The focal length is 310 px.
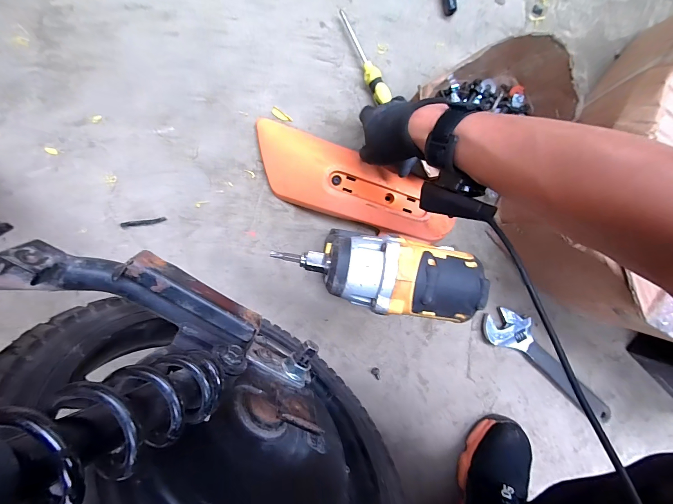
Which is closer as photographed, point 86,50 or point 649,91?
point 649,91

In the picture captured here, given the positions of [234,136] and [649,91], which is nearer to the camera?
[649,91]

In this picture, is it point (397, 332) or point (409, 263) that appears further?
point (397, 332)

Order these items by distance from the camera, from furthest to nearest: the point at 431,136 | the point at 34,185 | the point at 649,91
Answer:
1. the point at 34,185
2. the point at 649,91
3. the point at 431,136

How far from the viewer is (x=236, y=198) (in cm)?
46.3

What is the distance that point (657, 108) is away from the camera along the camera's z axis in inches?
12.52

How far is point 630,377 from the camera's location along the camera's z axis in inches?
21.95

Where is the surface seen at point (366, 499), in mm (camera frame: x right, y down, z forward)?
(31, 259, 320)

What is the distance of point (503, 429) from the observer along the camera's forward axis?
0.49 m

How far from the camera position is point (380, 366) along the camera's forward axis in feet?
1.64

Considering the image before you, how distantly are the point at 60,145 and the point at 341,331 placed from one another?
489 millimetres

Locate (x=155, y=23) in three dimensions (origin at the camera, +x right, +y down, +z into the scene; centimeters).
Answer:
(-26.0, -32.9, 44.0)

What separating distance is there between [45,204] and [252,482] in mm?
468

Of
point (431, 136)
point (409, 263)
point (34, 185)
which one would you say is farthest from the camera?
point (34, 185)

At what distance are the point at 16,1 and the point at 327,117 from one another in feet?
1.46

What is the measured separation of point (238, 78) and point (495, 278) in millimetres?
520

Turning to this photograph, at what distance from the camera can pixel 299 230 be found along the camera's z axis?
0.47 m

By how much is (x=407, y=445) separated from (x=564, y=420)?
0.29 metres

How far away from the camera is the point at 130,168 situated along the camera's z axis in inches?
17.26

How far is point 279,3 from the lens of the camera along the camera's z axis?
45.8cm

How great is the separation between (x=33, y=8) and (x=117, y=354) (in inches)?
19.51

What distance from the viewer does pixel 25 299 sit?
1.455 feet

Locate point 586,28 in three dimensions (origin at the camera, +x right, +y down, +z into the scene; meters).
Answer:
(0.424, -0.379, 0.519)
